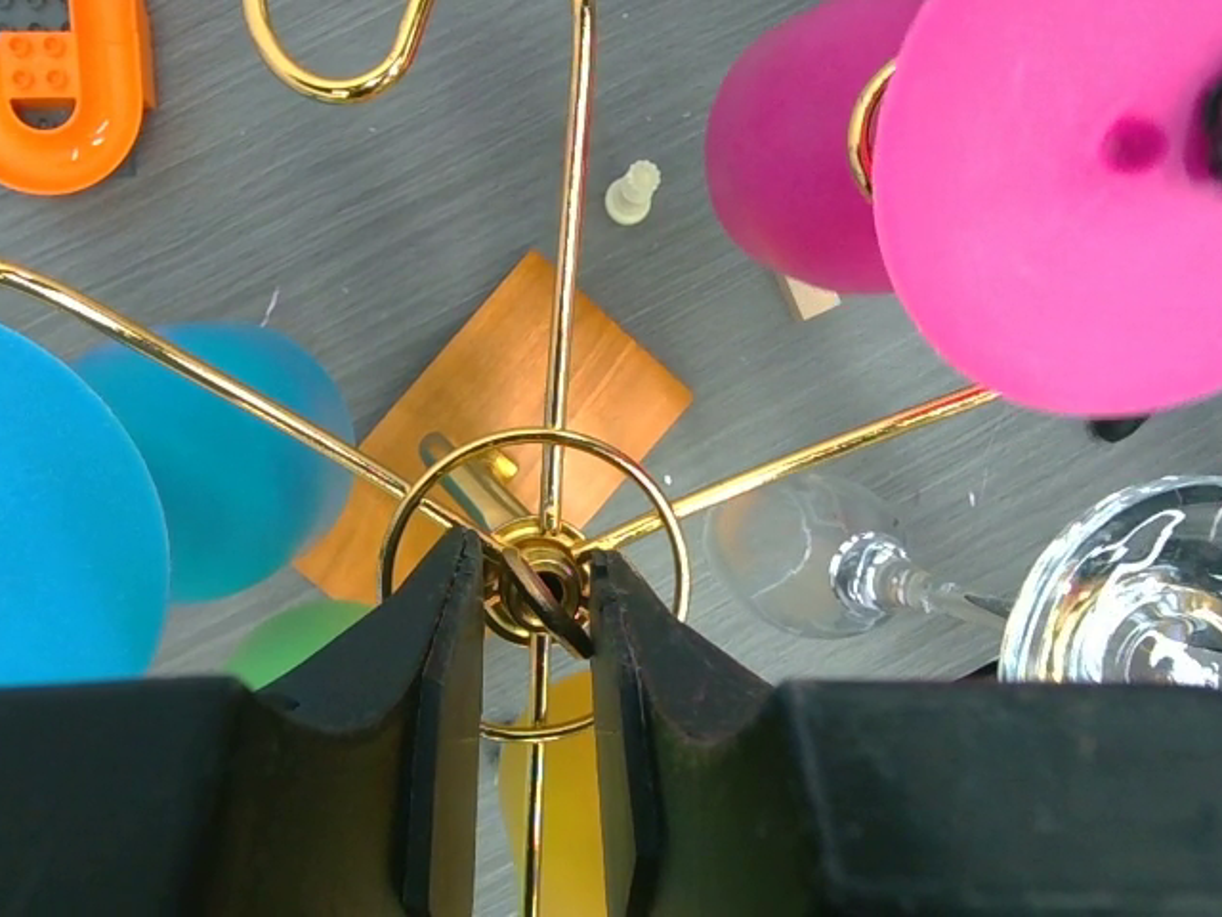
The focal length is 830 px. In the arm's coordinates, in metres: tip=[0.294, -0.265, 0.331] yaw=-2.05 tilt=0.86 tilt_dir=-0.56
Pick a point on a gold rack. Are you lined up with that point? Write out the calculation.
Gold rack: pixel (533, 545)
Going straight down, the gripper lands at: (540, 560)
Error right in the image ≈ 0.000 m
Error up in the image ≈ 0.003 m
Image right, in the arm's axes = (cos(yaw), sin(yaw)) = (cos(-2.05), sin(-2.05)) = (-0.461, -0.887)
Image up, in the arm's axes = (-sin(yaw), cos(yaw)) = (0.887, -0.461)
Move = error right × image right + error up × image up = 0.000 × (-0.461, -0.887) + 0.003 × (0.887, -0.461) = (0.003, -0.001) m
Target = tip + move = (0.294, -0.265) + (0.003, -0.001) = (0.297, -0.266) m
Length of the move = √(0.003² + (-0.001)²) = 0.003 m
Lined up (within 0.02 m)? 0.003 < 0.02, so yes
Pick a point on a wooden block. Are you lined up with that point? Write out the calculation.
Wooden block: pixel (472, 396)
Going straight down, the gripper lands at: (540, 560)
Error right in the image ≈ -0.013 m
Error up in the image ≈ 0.049 m
Image right, in the arm's axes = (cos(yaw), sin(yaw)) = (cos(-2.05), sin(-2.05)) = (-0.461, -0.887)
Image up, in the arm's axes = (-sin(yaw), cos(yaw)) = (0.887, -0.461)
Move = error right × image right + error up × image up = -0.013 × (-0.461, -0.887) + 0.049 × (0.887, -0.461) = (0.049, -0.011) m
Target = tip + move = (0.294, -0.265) + (0.049, -0.011) = (0.343, -0.276) m
Length of the move = √(0.049² + (-0.011)²) = 0.050 m
Lined up (within 0.02 m)? 0.050 ≥ 0.02, so no
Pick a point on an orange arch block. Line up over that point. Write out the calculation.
Orange arch block: pixel (84, 67)
Going straight down, the gripper lands at: (540, 560)
Error right in the image ≈ -0.208 m
Error up in the image ≈ 0.212 m
Image right, in the arm's axes = (cos(yaw), sin(yaw)) = (cos(-2.05), sin(-2.05)) = (-0.461, -0.887)
Image up, in the arm's axes = (-sin(yaw), cos(yaw)) = (0.887, -0.461)
Move = error right × image right + error up × image up = -0.208 × (-0.461, -0.887) + 0.212 × (0.887, -0.461) = (0.284, 0.087) m
Target = tip + move = (0.294, -0.265) + (0.284, 0.087) = (0.578, -0.178) m
Length of the move = √(0.284² + 0.087²) = 0.297 m
Lined up already (within 0.02 m)? 0.297 ≥ 0.02, so no
